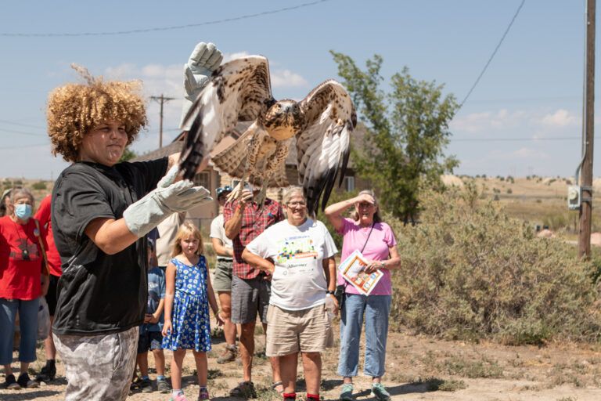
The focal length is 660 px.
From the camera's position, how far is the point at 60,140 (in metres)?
2.63

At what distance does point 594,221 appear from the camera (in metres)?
34.2

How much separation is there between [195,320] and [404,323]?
3.99 metres

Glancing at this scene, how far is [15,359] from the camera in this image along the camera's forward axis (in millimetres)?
6926

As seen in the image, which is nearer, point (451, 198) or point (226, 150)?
point (226, 150)

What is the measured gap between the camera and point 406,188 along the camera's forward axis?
59.0 ft

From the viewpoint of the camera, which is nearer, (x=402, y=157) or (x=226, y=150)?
(x=226, y=150)

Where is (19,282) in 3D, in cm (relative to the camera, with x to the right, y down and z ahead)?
(-244, 71, 572)

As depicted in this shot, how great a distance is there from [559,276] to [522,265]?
0.49m

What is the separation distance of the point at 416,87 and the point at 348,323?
12988mm

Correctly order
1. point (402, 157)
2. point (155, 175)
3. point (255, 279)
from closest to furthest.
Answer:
point (155, 175) → point (255, 279) → point (402, 157)

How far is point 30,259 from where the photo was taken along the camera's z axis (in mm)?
5773

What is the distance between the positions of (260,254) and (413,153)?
44.3 ft

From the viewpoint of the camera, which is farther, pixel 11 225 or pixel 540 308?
pixel 540 308

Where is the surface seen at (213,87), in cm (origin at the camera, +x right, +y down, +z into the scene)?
(-44, -57, 335)

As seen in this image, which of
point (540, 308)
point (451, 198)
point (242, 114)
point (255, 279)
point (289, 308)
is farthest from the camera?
point (451, 198)

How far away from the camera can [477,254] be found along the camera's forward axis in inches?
323

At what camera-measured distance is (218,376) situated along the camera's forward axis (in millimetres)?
6422

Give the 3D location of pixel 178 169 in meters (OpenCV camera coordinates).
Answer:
(-0.50, -0.13, 2.69)

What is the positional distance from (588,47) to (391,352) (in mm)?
6373

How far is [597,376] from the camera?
20.8 ft

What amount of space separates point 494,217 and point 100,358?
6.82m

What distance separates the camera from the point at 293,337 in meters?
5.03
